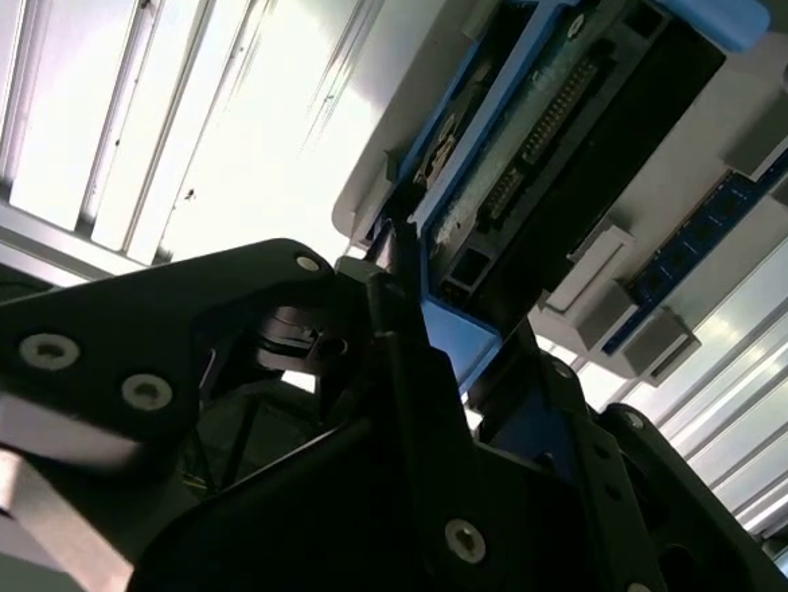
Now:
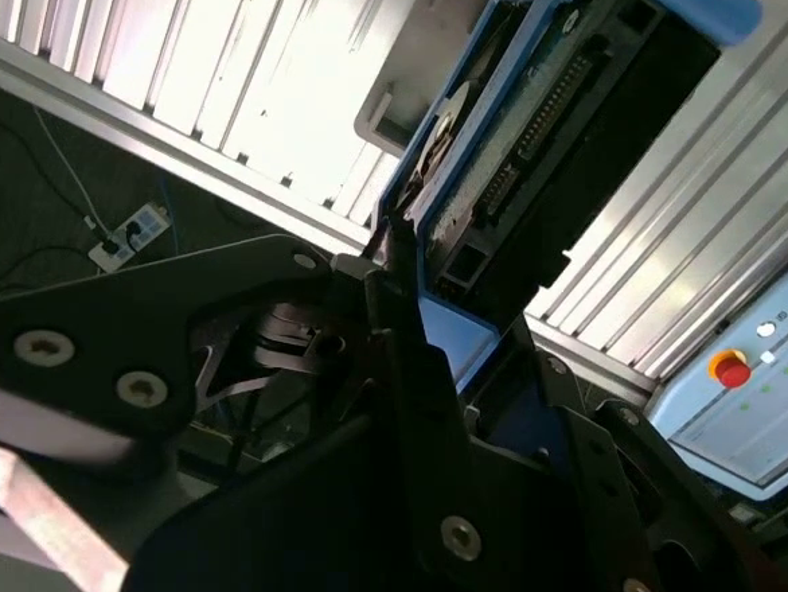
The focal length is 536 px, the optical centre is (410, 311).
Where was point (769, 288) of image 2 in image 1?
out of view
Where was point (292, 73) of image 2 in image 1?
[231, 135]
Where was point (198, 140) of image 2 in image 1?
[88, 236]
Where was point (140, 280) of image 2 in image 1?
on the gripper
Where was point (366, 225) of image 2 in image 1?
hidden
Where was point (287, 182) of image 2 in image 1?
hidden
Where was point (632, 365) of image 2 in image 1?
hidden
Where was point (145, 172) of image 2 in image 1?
hidden
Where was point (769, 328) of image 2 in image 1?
out of view
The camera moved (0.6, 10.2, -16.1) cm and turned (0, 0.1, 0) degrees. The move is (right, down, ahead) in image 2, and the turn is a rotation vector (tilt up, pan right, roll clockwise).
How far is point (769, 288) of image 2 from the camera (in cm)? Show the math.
Same point in image 1: out of view, so can't triangulate
Depth by eye ≈ 49.5 cm
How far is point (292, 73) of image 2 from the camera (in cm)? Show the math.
Same point in image 1: (231, 135)
Lens distortion: small
Without the rotation = (231, 135) rotated by (0, -0.1, 0) degrees = (230, 135)
Shift in x = 230 - 292 = -62 px
Pixels from centre = 230 - 410 = -180 px
Depth = (focal length * move right - pixels from centre * move ahead) / shift = (536 * 0.6 - (-180) * (-16.1)) / (-62) = (321.6 - 2898) / (-62) = -2576.4 / (-62) = 41.6 cm
